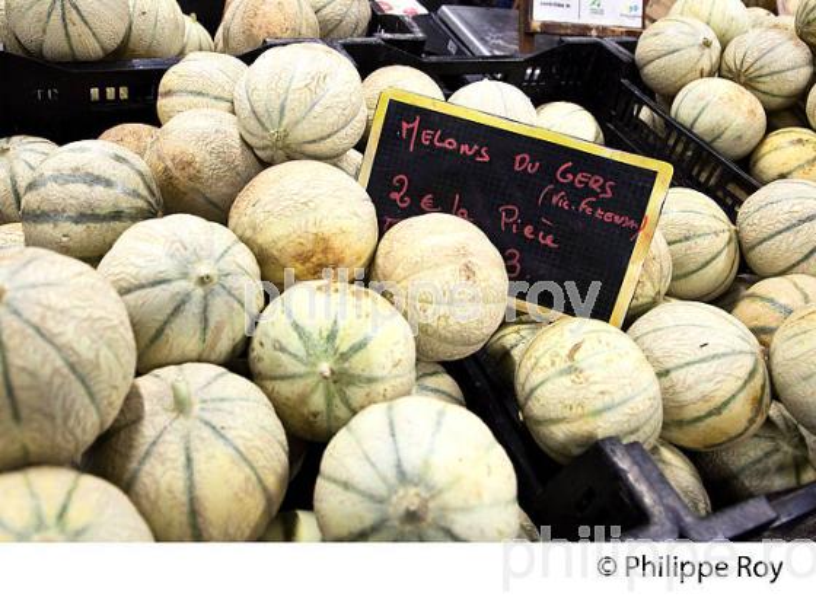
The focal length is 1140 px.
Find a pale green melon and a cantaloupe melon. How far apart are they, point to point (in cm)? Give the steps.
Pale green melon: at (197, 455), depth ≈ 77.0 cm
Cantaloupe melon: at (416, 478), depth ≈ 75.2 cm
Difference in the image plane ≈ 14.8 cm
Depth difference = 77.0 − 75.2 = 1.8 cm
Total distance = √(difference in the image plane² + depth difference²) = √(14.8² + 1.8²) = 14.9 cm
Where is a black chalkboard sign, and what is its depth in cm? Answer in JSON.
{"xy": [520, 198], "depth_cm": 101.2}
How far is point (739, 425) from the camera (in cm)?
94.3
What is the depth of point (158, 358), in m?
0.841
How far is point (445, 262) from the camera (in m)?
0.913
